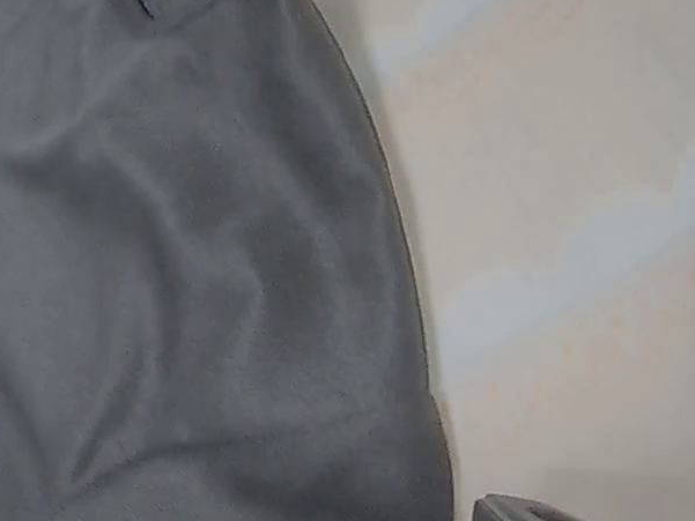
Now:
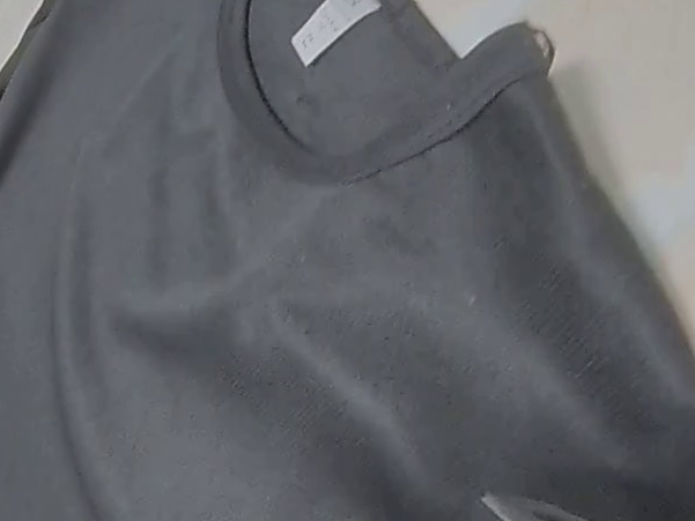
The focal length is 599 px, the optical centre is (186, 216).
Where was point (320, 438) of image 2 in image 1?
[121, 224]
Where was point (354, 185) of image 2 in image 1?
[175, 41]
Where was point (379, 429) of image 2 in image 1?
[159, 212]
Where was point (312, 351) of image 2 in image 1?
[126, 162]
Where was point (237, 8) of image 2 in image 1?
out of view
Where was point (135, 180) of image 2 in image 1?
[28, 50]
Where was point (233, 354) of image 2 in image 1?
[74, 171]
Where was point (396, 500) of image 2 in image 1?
[163, 263]
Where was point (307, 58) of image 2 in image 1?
out of view
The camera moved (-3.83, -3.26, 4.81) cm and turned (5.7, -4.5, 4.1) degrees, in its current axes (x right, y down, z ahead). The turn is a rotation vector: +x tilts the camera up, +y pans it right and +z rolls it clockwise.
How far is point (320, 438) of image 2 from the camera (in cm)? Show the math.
Match in image 1: (121, 224)
Lens distortion: too large to triangulate
Depth ~ 14.1 cm
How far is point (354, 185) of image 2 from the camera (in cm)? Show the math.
Match in image 1: (175, 41)
Lens distortion: small
With the camera's turn undone = (175, 41) rotated by (-5.7, 4.5, -4.1) degrees = (212, 103)
Shift in x = 212 - 354 = -142 px
Pixels from centre = 212 - 186 = 26 px
Depth = (focal length * move right - pixels from centre * move ahead) / shift = (599 * (-3.83) - 26 * 4.81) / (-142) = (-2294.17 - 125.06) / (-142) = -2419.23 / (-142) = 17.0 cm
